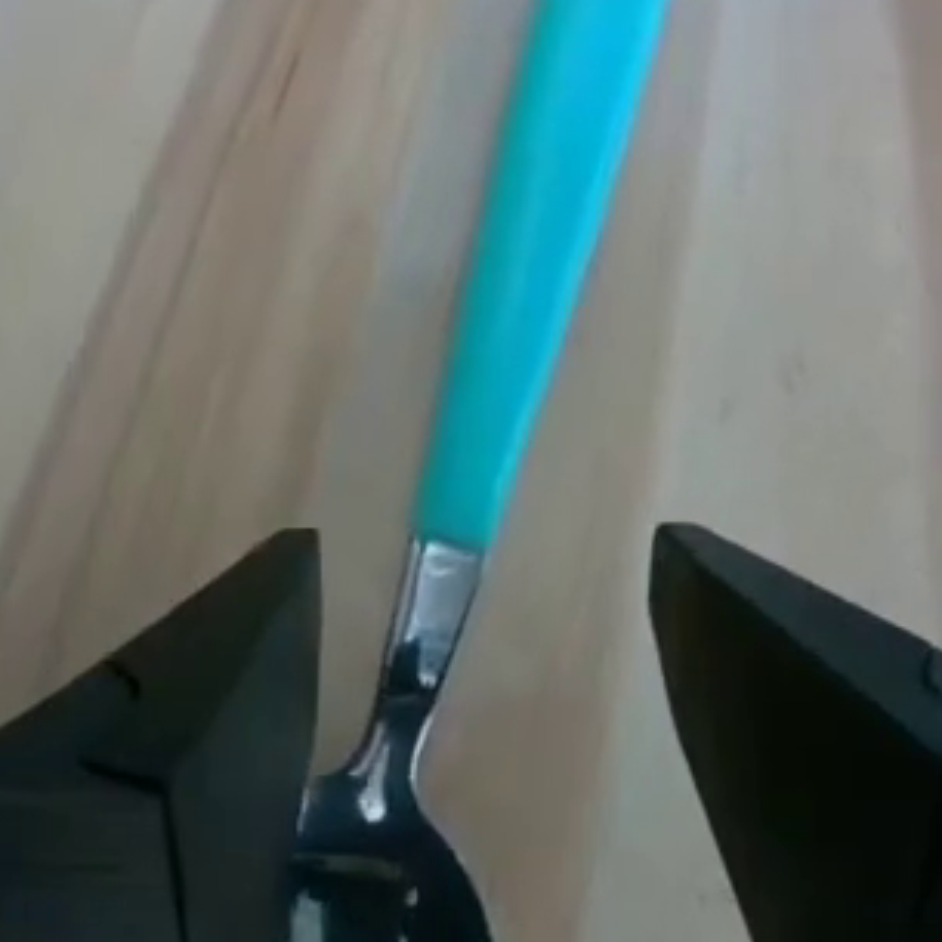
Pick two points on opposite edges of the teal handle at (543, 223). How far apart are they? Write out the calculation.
True span ≈ 1.6 cm
Opposite edges: (485, 207), (598, 239)
Span in the image = √((598 - 485)² + (239 - 207)²) = 117 px
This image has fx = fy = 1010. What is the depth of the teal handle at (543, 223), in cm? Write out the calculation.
Depth = focal length × true span / span in the image = 1010 × 1.6 / 117 = 13.8 cm
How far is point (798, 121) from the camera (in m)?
0.16
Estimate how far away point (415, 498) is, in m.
0.13
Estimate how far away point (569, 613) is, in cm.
12.7
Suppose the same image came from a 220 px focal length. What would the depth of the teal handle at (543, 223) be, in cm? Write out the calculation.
Depth = focal length × true span / span in the image = 220 × 1.6 / 117 = 3.0 cm
